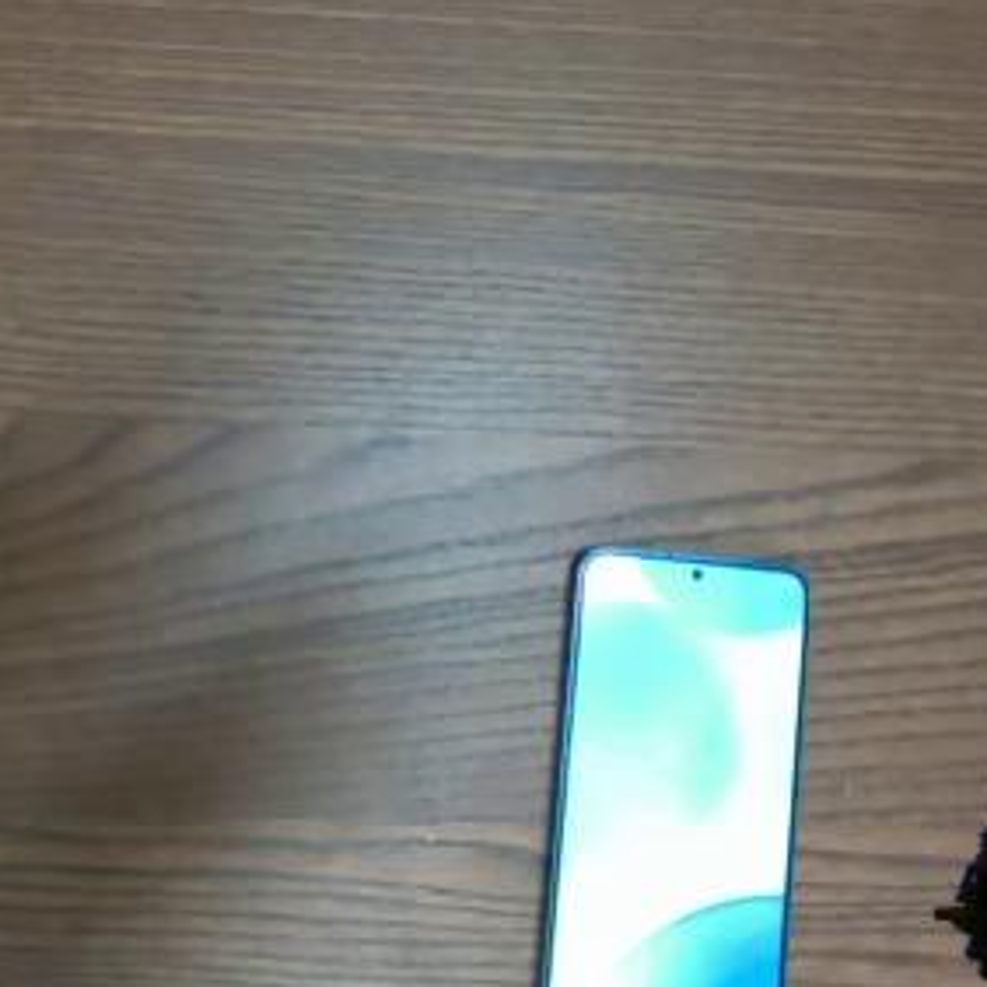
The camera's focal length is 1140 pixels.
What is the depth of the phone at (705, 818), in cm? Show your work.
Actual span: about 7.4 cm
Edges: (559, 808), (793, 824)
Span in pixels = sqrt((793 - 559)^2 + (824 - 808)^2) = 235 px
Distance = focal length * actual span / span in pixels = 1140 * 7.4 / 235 = 35.9 cm
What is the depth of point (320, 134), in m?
0.361
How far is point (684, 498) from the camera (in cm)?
36.4
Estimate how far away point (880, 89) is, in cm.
38.2
